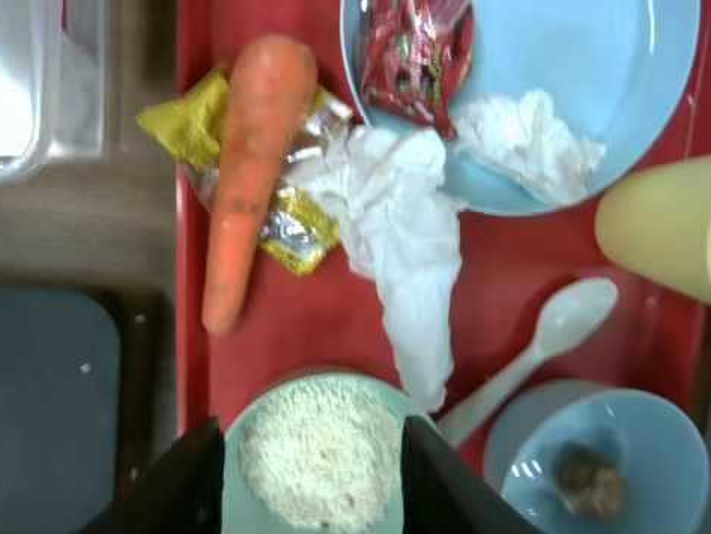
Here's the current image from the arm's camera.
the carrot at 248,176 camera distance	22 cm
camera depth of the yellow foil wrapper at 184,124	22 cm
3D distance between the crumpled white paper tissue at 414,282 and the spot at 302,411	11 cm
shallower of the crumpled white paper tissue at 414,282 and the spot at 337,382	the crumpled white paper tissue at 414,282
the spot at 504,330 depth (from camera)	29 cm
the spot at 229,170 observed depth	23 cm
